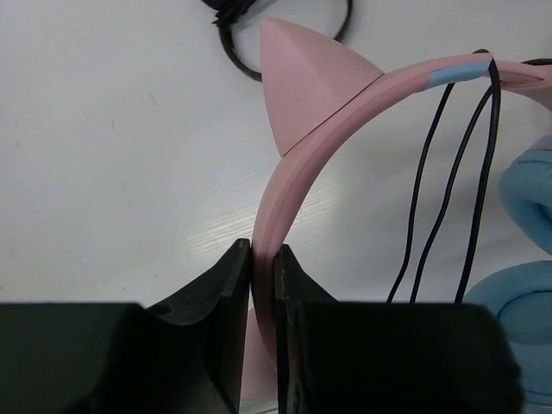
Q: What is the depth value of pixel (404,245)?
A: Approximately 35.8 cm
Q: which one closer to camera, pixel (204,306) or pixel (33,206)?
A: Pixel (204,306)
Q: Which is at a greater distance from the camera, pixel (354,61) or pixel (322,189)?
A: Pixel (322,189)
Q: I'd like to know the distance between pixel (33,206) and pixel (116,291).
A: Approximately 16.9 cm
Q: What's the 3D distance pixel (5,292) to pixel (354,61)?
A: Approximately 56.2 cm
